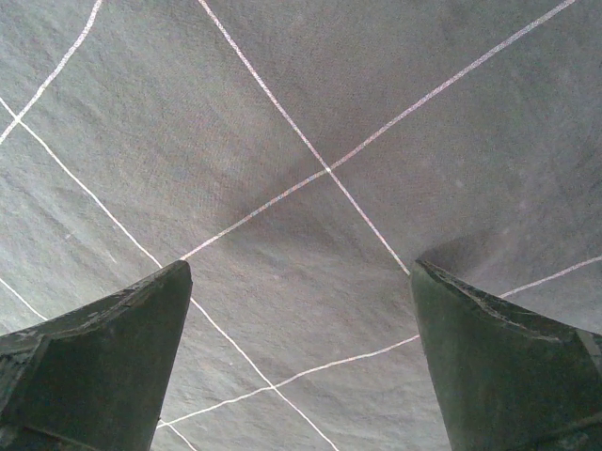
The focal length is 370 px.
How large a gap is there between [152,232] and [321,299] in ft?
0.27

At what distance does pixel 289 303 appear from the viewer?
16.8cm

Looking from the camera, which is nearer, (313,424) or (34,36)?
(34,36)

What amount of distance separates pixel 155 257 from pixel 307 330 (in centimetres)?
7.9

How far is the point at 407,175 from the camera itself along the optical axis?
130 mm

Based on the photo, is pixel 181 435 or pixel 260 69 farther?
pixel 181 435

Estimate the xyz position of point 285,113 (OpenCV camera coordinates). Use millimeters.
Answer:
(-6, -39, 127)

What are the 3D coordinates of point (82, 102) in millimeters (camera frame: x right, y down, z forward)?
(-85, -47, 140)

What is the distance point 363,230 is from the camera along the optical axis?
0.469 ft

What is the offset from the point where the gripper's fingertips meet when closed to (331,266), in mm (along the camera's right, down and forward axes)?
(13, 0, 4)

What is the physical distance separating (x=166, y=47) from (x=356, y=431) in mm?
207

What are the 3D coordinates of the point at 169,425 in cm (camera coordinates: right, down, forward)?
(-8.8, 13.1, 23.8)

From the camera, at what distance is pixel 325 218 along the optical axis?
14.4cm

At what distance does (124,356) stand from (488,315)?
3.61 inches

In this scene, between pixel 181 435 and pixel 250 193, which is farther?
pixel 181 435

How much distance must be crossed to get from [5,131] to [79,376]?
0.435 ft

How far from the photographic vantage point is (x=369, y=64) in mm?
115

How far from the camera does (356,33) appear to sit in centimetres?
11.2

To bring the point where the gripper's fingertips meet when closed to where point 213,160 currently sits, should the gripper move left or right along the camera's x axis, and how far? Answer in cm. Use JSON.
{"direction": "left", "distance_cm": 3.3}

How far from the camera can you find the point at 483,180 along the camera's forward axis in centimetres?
12.6

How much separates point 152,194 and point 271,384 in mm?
118

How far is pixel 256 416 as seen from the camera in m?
0.21

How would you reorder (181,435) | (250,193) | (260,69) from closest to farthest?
(260,69)
(250,193)
(181,435)

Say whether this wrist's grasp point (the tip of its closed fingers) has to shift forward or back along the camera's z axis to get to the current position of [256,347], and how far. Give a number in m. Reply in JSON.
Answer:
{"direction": "forward", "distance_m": 0.037}

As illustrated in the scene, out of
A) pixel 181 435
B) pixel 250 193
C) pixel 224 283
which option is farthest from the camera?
pixel 181 435

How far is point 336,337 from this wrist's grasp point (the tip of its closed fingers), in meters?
0.05

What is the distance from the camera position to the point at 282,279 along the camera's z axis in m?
0.16
